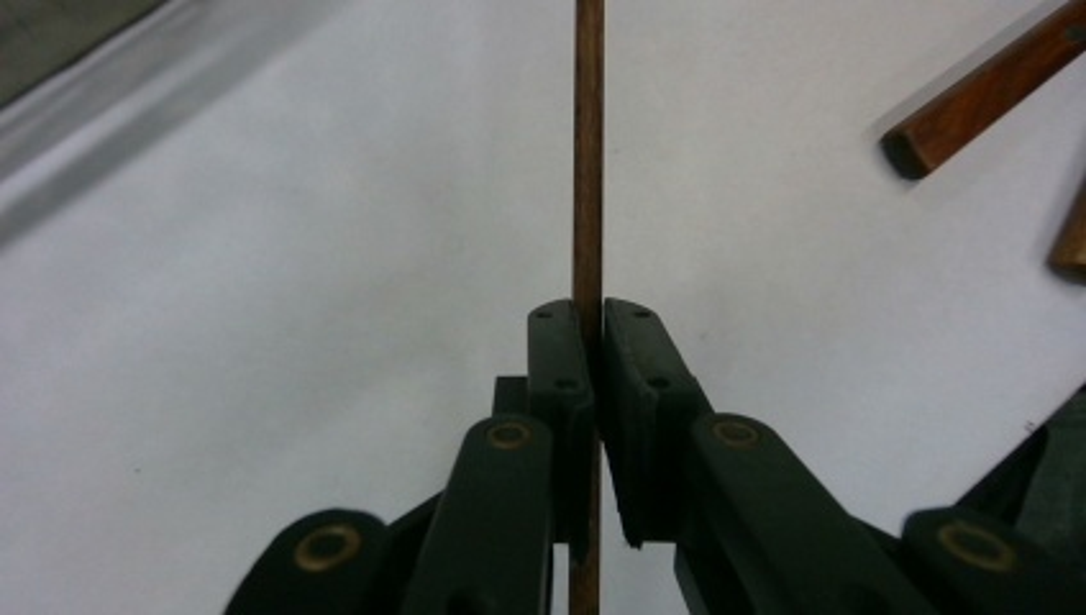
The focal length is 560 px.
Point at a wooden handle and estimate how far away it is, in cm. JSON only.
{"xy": [936, 131], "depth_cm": 15.3}
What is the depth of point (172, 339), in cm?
13.8
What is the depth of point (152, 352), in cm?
13.7
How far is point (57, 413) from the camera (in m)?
0.135
